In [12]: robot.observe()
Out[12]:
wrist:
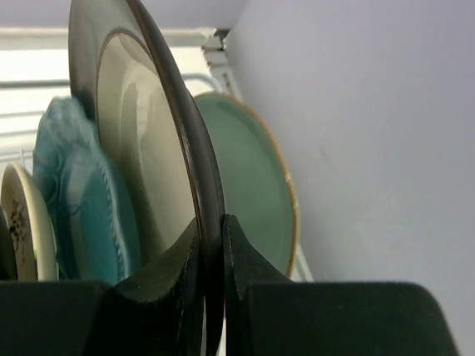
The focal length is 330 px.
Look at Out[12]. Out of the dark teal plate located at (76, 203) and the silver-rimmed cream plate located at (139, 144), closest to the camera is the silver-rimmed cream plate.
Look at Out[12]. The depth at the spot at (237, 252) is 98 mm.
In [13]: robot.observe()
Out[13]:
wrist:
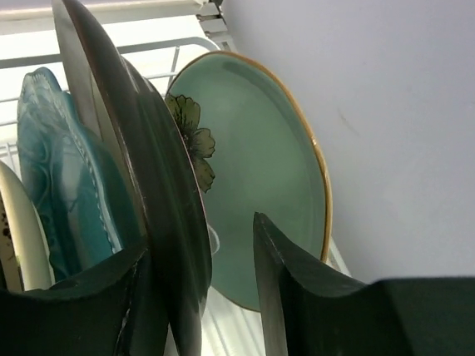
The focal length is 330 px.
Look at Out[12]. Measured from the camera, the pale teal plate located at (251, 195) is 248 mm away.
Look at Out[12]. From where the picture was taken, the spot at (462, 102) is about 281 mm away.
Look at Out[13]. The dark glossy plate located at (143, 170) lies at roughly 99 mm from the camera.
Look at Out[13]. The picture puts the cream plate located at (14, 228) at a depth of 157 mm.
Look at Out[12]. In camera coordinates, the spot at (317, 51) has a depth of 394 mm.
